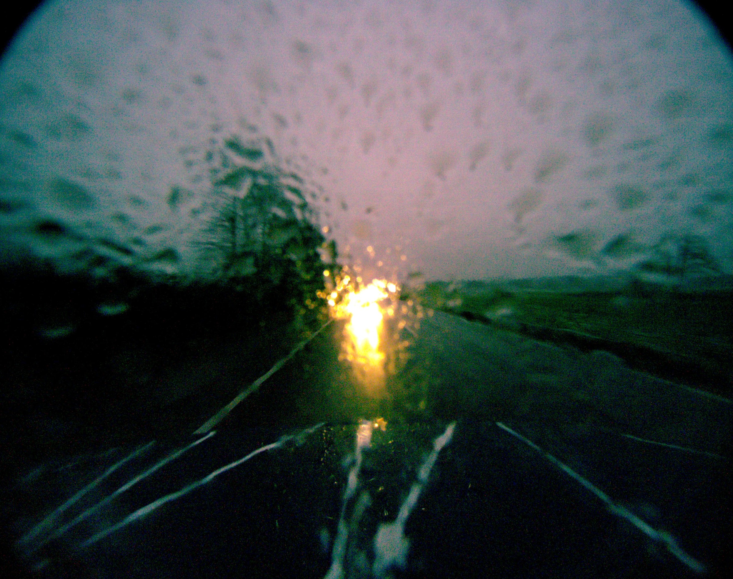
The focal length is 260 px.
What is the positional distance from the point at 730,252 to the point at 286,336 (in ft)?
35.6

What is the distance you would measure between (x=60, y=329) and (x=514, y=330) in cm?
1410

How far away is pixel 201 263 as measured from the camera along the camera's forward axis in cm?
2085

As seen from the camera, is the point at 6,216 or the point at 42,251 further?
the point at 42,251

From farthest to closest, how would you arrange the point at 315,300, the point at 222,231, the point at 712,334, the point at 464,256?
the point at 315,300 > the point at 222,231 > the point at 712,334 > the point at 464,256

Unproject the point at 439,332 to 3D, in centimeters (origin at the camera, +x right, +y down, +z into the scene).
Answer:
(275, 152, 990)

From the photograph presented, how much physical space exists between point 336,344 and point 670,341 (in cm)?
1612

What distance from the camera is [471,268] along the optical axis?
8.76 ft

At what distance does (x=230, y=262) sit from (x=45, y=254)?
17013mm

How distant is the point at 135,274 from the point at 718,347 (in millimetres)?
22216

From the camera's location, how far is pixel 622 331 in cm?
1498

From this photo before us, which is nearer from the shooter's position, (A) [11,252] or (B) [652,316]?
(A) [11,252]

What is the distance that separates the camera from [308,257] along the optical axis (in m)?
32.0

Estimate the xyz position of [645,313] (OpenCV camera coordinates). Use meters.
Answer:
(26.23, 2.02, 24.34)

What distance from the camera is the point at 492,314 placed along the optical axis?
2417cm

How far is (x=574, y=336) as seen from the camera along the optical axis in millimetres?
13309

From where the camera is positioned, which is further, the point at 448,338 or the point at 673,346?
the point at 673,346

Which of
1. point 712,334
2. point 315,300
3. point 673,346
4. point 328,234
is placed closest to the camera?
point 673,346

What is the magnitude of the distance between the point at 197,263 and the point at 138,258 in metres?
15.2

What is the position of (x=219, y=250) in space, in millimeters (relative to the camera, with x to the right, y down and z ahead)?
(-14310, -3990, 24745)

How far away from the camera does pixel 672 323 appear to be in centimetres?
1825

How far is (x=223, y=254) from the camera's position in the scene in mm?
24074

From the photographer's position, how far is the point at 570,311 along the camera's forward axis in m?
26.5
